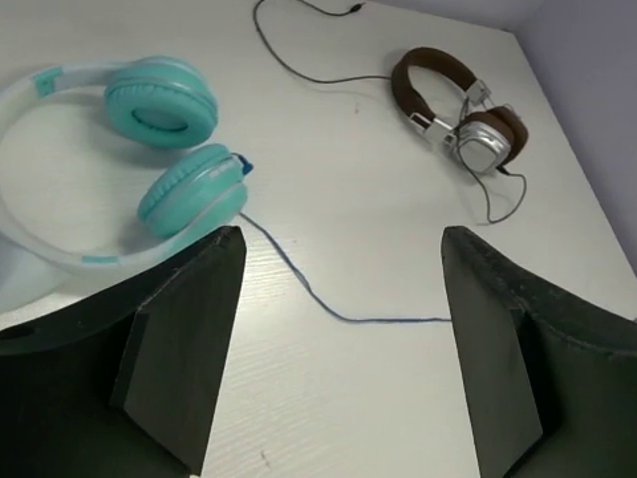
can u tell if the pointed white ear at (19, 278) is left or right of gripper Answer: left
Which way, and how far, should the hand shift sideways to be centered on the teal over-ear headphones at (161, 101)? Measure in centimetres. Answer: left 15 cm
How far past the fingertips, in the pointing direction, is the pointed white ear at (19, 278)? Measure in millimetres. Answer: 86 mm
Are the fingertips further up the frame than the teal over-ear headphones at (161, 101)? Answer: no
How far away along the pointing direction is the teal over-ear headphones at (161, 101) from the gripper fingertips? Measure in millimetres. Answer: 215 mm
